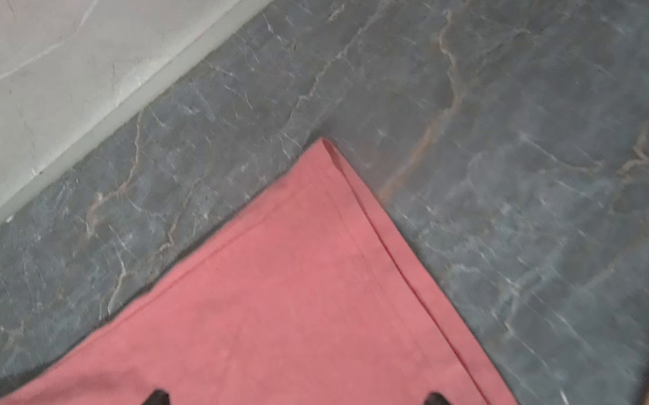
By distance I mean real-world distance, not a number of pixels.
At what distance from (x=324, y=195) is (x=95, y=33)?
0.676 feet

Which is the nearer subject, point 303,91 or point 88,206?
point 303,91

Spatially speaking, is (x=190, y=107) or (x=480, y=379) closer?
(x=480, y=379)

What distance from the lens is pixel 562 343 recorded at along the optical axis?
199 millimetres

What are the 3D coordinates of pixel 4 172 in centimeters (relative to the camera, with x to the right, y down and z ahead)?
(-29.7, -2.7, 32.0)

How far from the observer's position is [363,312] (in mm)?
226

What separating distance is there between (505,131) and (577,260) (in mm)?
74

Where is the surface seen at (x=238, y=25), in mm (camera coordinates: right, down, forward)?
(-69, -132, 287)

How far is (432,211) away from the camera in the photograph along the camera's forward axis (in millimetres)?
226

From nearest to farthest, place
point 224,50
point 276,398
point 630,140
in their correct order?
point 630,140
point 276,398
point 224,50

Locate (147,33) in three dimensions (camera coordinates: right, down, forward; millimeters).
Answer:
(-143, -127, 286)

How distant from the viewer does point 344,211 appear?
0.238 meters

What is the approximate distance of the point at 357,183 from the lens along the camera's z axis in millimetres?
240

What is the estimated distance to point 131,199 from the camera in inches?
11.30

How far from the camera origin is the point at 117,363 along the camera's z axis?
0.267 m

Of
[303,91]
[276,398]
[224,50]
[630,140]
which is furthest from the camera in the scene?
[224,50]

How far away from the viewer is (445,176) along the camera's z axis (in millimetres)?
226

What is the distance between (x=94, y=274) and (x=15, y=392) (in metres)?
0.110

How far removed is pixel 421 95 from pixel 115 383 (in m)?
0.288

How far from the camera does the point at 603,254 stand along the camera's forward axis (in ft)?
0.657

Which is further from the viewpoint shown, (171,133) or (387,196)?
(171,133)

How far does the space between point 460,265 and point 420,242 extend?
0.96 inches

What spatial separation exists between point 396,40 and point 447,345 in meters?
0.179
